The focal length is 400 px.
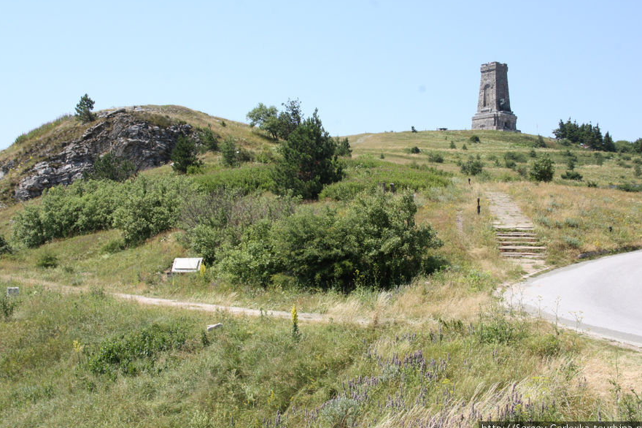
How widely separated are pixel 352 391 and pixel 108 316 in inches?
271

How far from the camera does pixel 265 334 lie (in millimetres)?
7207

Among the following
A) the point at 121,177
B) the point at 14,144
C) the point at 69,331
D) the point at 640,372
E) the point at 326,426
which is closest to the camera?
the point at 326,426

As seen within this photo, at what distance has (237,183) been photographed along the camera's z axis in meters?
27.7

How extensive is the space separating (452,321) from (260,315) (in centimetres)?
407

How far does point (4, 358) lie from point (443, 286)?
9901mm

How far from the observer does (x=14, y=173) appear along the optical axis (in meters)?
43.1

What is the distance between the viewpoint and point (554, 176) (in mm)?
37758

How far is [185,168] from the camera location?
36638 millimetres

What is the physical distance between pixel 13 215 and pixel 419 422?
42.1 metres

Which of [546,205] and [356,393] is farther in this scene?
[546,205]

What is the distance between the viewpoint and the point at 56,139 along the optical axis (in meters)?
45.7

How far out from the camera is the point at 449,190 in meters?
24.2

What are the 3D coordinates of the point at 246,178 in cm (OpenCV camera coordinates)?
(-532, -252, 2866)

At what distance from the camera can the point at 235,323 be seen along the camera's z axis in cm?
834

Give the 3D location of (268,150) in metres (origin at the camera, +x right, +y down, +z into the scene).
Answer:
(-5.67, -6.86, 43.76)

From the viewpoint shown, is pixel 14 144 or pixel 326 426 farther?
pixel 14 144

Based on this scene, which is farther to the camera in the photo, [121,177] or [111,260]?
[121,177]

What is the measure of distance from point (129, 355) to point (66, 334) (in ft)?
8.50

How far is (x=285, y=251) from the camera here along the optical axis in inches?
497

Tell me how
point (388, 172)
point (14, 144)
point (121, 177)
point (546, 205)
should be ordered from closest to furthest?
1. point (546, 205)
2. point (388, 172)
3. point (121, 177)
4. point (14, 144)

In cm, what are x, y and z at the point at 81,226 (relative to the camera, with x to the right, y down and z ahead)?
(-1626, 87, 2738)

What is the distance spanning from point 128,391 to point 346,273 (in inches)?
282
